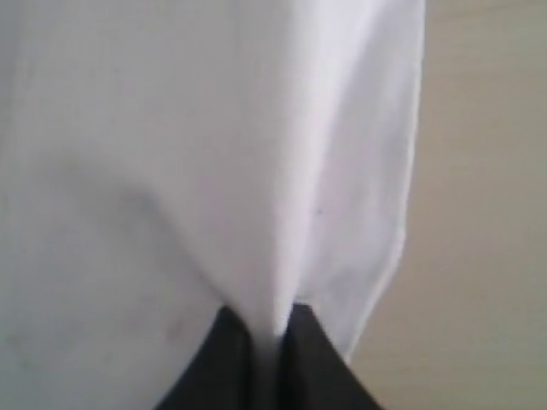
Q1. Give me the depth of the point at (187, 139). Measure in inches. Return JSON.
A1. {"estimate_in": 8.5}

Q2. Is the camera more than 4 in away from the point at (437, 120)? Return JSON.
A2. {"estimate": true}

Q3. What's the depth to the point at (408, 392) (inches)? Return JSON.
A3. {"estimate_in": 9.7}

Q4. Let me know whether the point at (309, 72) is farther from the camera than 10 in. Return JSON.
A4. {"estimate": false}

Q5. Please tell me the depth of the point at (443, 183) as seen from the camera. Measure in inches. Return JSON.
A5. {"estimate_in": 9.0}

